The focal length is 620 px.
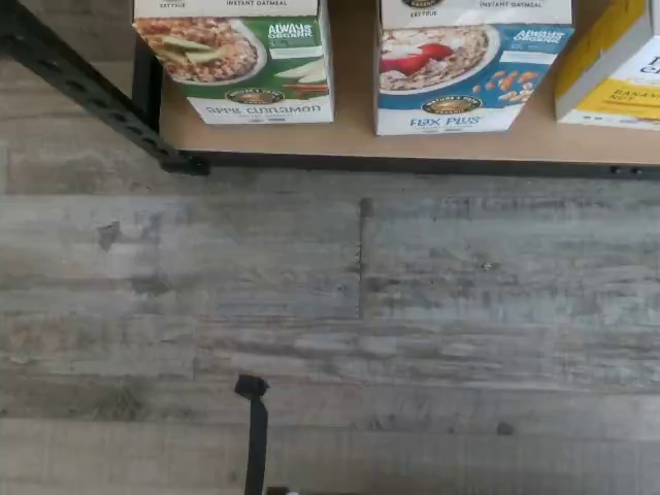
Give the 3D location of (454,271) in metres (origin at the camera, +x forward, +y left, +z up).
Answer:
(0.666, -0.124, -0.014)

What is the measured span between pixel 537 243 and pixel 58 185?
1.744ft

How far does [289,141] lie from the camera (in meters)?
0.608

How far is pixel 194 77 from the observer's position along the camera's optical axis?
489mm

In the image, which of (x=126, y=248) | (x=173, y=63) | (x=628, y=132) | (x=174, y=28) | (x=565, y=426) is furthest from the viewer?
(x=126, y=248)

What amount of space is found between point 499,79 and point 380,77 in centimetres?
9.2

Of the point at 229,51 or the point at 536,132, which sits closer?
the point at 229,51

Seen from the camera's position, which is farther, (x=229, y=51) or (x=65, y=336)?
(x=65, y=336)

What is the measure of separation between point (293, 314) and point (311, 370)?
64mm

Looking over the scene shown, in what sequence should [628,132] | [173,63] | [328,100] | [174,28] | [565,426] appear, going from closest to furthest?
1. [174,28]
2. [173,63]
3. [328,100]
4. [628,132]
5. [565,426]

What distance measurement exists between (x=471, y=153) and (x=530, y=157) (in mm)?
56

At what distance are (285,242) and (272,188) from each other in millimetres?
63

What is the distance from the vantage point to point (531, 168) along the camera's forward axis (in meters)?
0.634

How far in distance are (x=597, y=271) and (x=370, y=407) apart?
0.915 feet

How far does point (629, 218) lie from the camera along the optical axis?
662 mm

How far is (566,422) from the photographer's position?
64.9 centimetres

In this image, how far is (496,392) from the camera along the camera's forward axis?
2.148ft

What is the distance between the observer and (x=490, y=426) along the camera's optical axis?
25.70 inches

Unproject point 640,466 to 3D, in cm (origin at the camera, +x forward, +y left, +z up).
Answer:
(64.2, -31.0, -21.3)

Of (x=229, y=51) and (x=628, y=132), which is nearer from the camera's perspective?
(x=229, y=51)

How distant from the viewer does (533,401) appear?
0.652m

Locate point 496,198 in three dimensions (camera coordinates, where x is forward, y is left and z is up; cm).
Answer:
(67.1, -17.0, 6.5)

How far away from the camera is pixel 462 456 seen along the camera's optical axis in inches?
25.68
